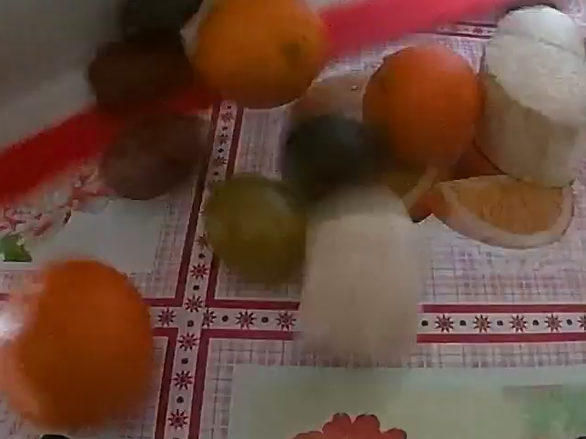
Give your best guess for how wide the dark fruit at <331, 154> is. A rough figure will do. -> My estimate is 1in.
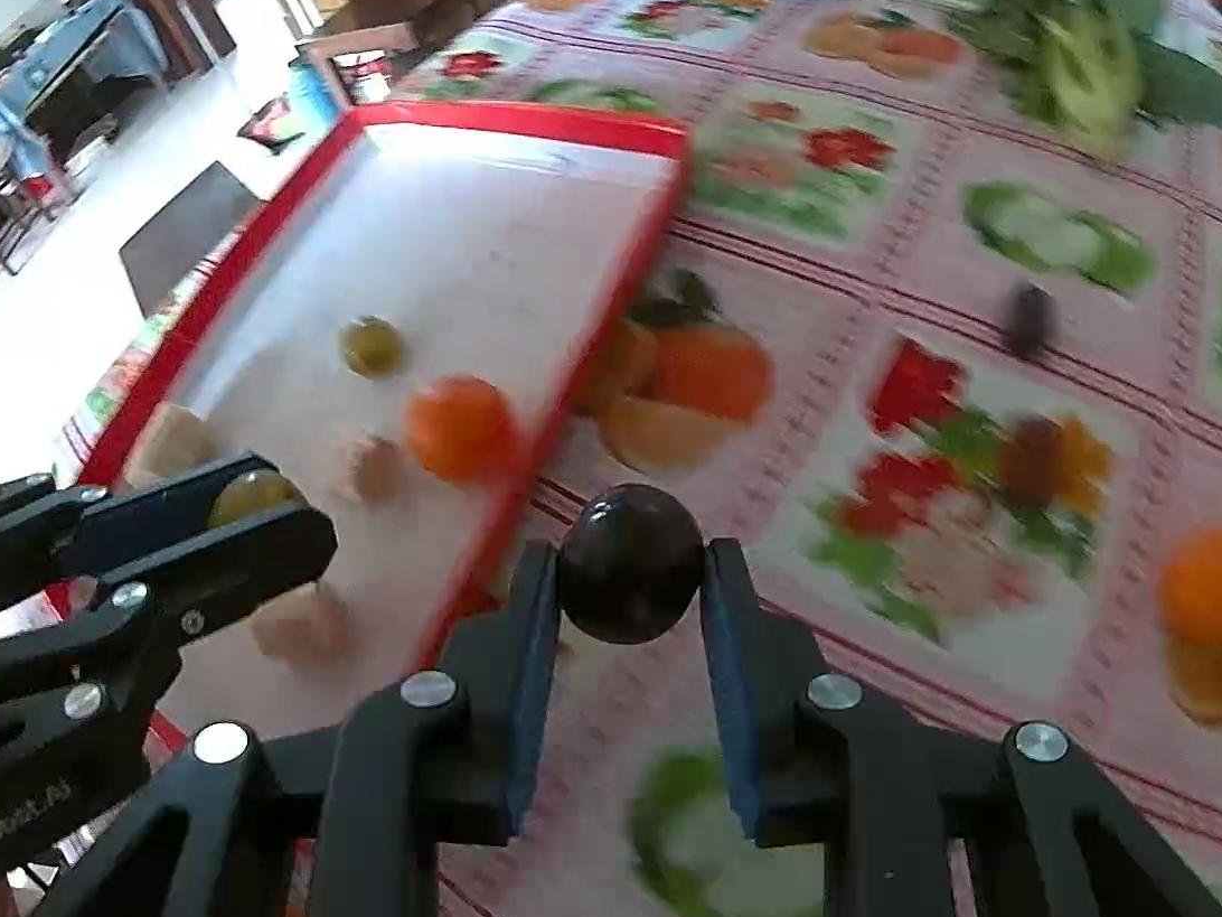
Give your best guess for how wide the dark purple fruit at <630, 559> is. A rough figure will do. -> My estimate is 1in.
